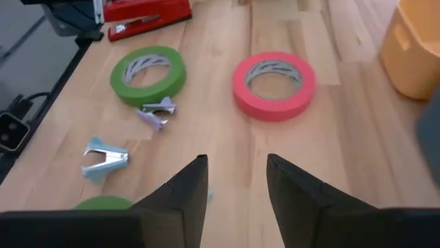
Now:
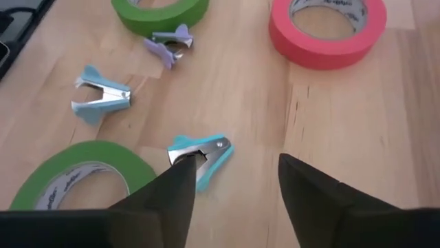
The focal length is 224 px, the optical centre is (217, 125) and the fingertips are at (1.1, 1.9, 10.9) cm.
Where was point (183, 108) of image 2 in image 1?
[170, 163]
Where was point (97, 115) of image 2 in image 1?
[102, 175]
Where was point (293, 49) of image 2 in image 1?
[252, 110]
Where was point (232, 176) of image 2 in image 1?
[211, 215]
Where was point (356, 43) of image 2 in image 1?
[296, 100]
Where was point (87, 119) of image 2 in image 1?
[93, 179]
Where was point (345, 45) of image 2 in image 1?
[289, 102]
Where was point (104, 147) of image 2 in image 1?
[107, 200]
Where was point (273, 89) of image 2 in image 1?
[240, 141]
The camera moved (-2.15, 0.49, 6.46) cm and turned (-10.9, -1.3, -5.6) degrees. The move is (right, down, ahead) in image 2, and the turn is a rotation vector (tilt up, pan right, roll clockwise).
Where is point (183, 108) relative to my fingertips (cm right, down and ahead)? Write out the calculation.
Same point in image 1: (170, 163)
Lens distortion: small
Corrected for the turn = (170, 163) rotated by (10.9, 1.3, 5.6) degrees = (174, 116)
Shift in x = 174 - 183 = -9 px, too small to triangulate
Depth by eye ~ 23.2 cm
Right of the camera = (x - centre x) * depth / focal length = (183 - 217) * 23.2 / 224 = -3.5 cm
Down from the camera = (y - centre y) * depth / focal length = (108 - 125) * 23.2 / 224 = -1.8 cm
From the fingertips = (right, down, depth) - fingertips = (-3.5, -1.8, 23.2) - (1.1, 1.9, 10.9) = (-4.6, -3.7, 12.3) cm
Would closing now pinch that exact spot? no
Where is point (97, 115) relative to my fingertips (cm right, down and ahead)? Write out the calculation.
Same point in image 1: (102, 175)
Lens distortion: small, but the point shifts too little to triangulate reliably
Depth by eye ~ 22.5 cm
Right of the camera = (x - centre x) * depth / focal length = (97 - 217) * 22.5 / 224 = -12.1 cm
Down from the camera = (y - centre y) * depth / focal length = (115 - 125) * 22.5 / 224 = -1.0 cm
From the fingertips = (right, down, depth) - fingertips = (-12.1, -1.0, 22.5) - (1.1, 1.9, 10.9) = (-13.2, -2.9, 11.6) cm
Would closing now pinch that exact spot? no
